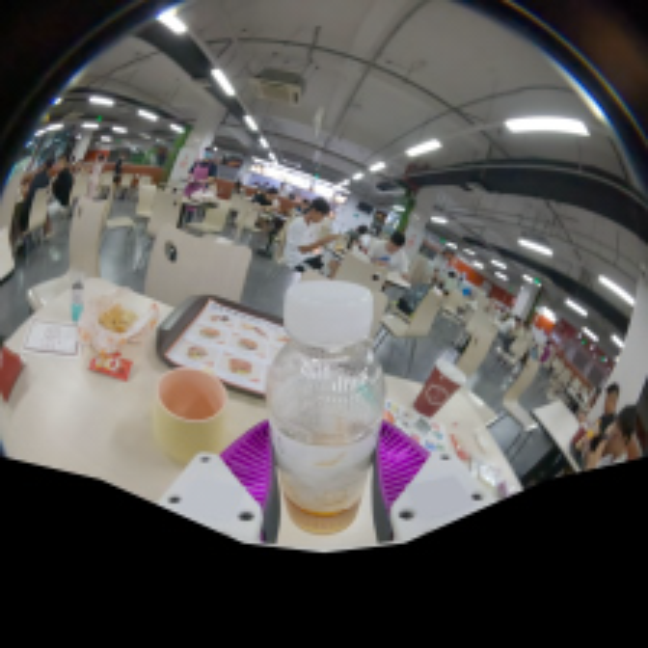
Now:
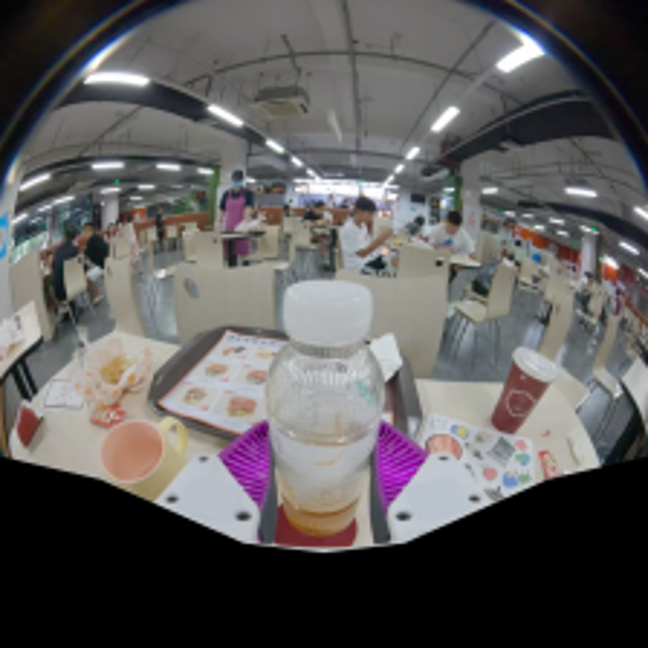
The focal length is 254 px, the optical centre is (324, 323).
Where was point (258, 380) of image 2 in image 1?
[249, 347]
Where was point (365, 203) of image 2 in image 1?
[322, 205]
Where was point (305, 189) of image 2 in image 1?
[259, 170]
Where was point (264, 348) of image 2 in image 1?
[246, 321]
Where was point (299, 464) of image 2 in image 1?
moved
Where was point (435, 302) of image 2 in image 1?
[374, 312]
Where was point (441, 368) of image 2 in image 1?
hidden
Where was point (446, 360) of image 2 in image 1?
hidden
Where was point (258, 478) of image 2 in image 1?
on the gripper
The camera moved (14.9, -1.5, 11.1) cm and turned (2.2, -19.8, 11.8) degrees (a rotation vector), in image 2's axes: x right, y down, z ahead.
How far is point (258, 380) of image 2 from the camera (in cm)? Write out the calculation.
In image 1: (249, 347)
Lens distortion: small
Without the rotation = (249, 347) rotated by (-2.2, 19.8, -11.8) degrees = (345, 361)
Shift in x = 345 - 258 = 87 px
Pixels from centre = 345 - 324 = 21 px
Depth = (focal length · move right - pixels from centre · move ahead) / shift = (254 · 14.9 - 21 · 11.1) / 87 = (3784.6 - 233.1) / 87 = 3551.5 / 87 = 40.8 cm
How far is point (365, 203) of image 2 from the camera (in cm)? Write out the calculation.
In image 1: (322, 205)
Lens distortion: too large to triangulate
Depth ≈ 226.4 cm
